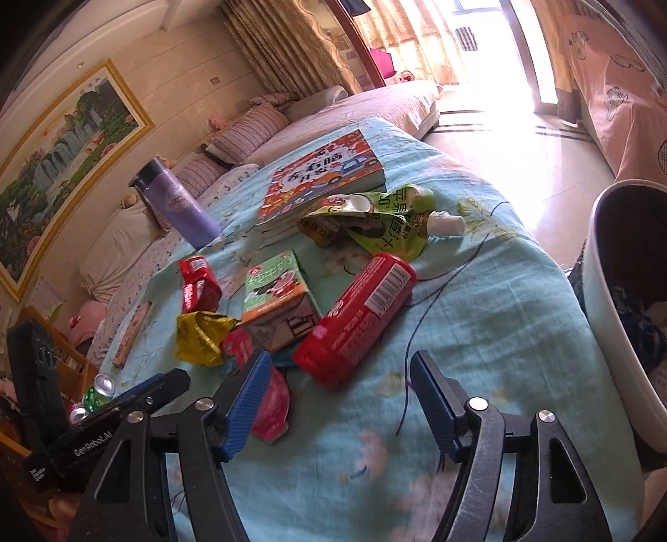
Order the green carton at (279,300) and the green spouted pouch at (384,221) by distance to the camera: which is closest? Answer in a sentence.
Comparing the green carton at (279,300) and the green spouted pouch at (384,221), the smaller distance from the camera belongs to the green carton.
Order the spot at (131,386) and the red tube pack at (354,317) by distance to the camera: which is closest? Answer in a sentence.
Comparing the spot at (131,386) and the red tube pack at (354,317), the smaller distance from the camera belongs to the red tube pack at (354,317).
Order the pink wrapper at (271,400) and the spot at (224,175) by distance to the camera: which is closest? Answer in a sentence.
Comparing the pink wrapper at (271,400) and the spot at (224,175), the smaller distance from the camera belongs to the pink wrapper at (271,400).
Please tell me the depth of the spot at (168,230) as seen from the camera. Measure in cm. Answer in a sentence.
From where the picture was taken, the spot at (168,230) is about 154.6 cm away.
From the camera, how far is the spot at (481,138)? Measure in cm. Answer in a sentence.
Along the camera's viewing axis, the spot at (481,138) is 118.5 cm out.
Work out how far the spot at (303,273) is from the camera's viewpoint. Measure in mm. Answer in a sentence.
The camera is separated from the spot at (303,273) by 232 mm.
